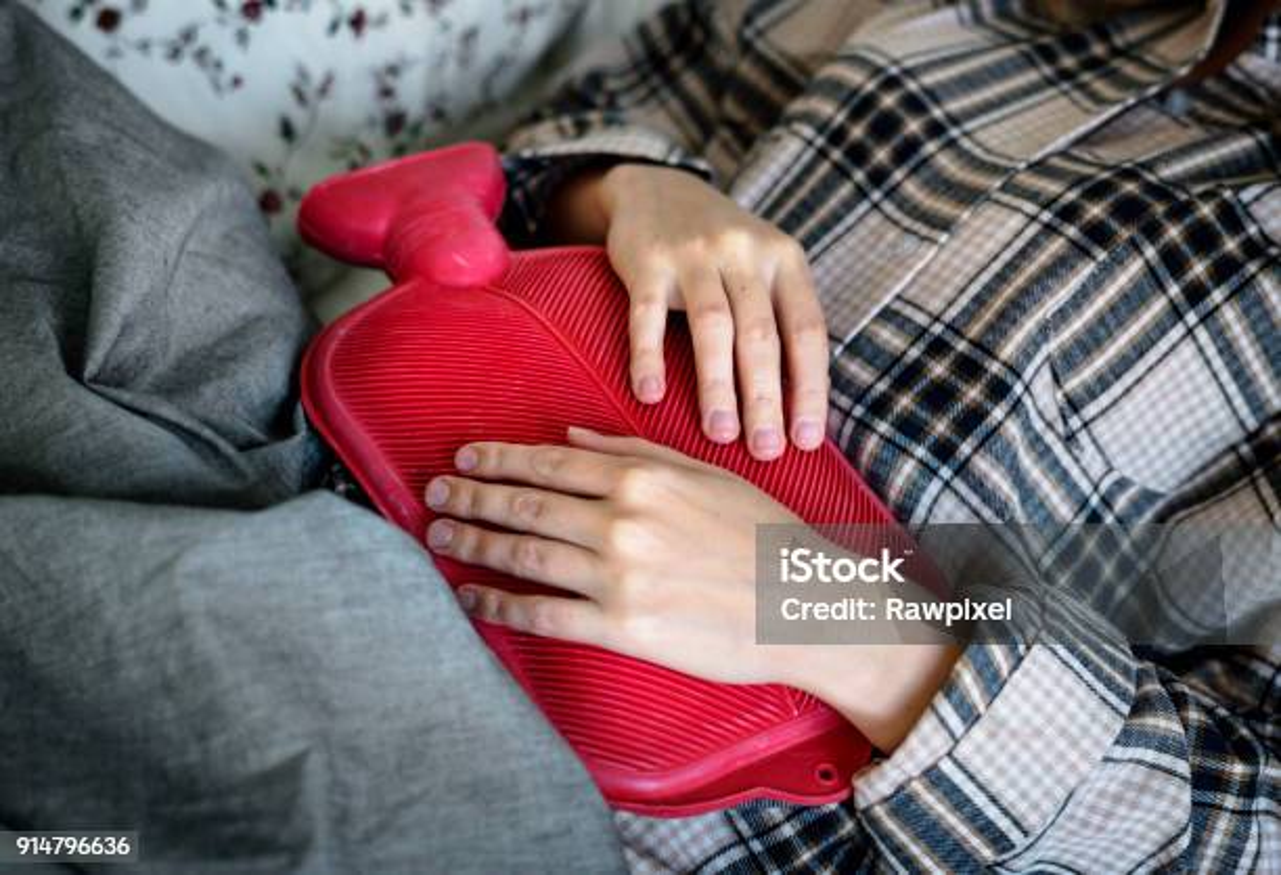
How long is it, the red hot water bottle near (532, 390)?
approximately 31.0 cm
